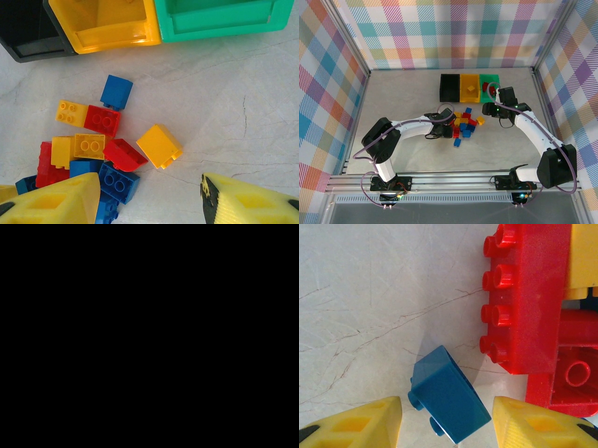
Query: I'm trying to tell which is farther from the camera, the lone yellow brick at column 158, row 146 or the spot at column 100, row 46.
Result: the spot at column 100, row 46
Query: The spot at column 75, row 167 — depth?
Result: 23.5 cm
Query: Camera distance of the spot at column 39, row 86?
Result: 31.1 cm
Query: Measure the spot at column 174, row 142 to the lone yellow brick at column 158, row 146, straight line.
Result: 2.0 cm
Query: For this image, determine the depth of the spot at column 174, row 142.
Result: 20.8 cm
Query: What depth would a depth sensor at the camera report for the spot at column 94, row 154?
Result: 23.9 cm
